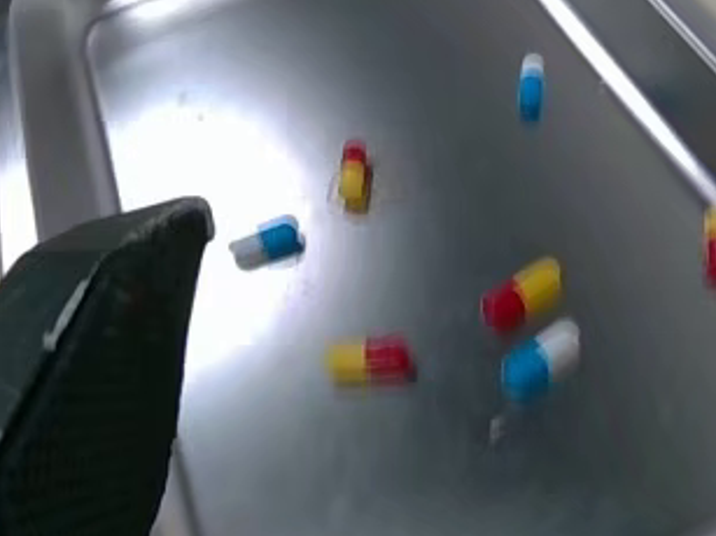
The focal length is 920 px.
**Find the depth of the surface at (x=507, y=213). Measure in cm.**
25.7 centimeters

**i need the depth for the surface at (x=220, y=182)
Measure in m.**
0.284 meters

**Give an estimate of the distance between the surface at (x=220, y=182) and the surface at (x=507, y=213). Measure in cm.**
8.9 centimeters

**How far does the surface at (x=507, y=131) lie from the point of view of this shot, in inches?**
10.8 inches

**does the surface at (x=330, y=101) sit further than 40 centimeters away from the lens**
no

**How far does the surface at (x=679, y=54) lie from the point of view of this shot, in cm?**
25.6 centimeters

